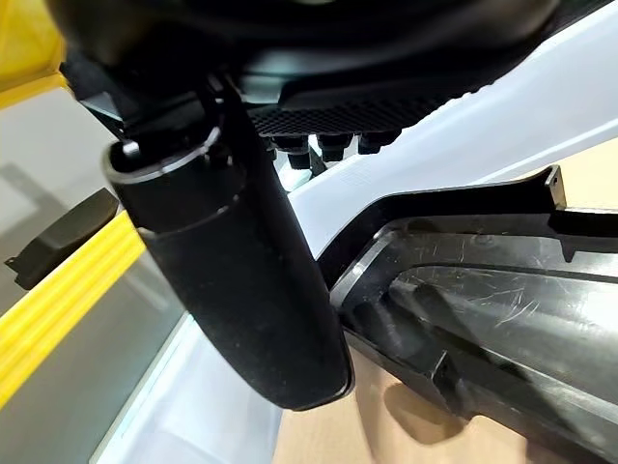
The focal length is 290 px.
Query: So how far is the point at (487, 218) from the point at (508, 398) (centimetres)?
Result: Best guess: 10.8 cm.
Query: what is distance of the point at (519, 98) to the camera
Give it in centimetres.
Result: Close to 23.5 cm.
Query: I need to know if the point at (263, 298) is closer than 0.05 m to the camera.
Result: No.
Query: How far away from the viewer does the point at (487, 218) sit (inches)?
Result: 6.5 in.
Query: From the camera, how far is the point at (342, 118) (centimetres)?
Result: Estimated at 6.6 cm.
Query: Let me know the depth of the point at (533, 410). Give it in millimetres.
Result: 83 mm, roughly.
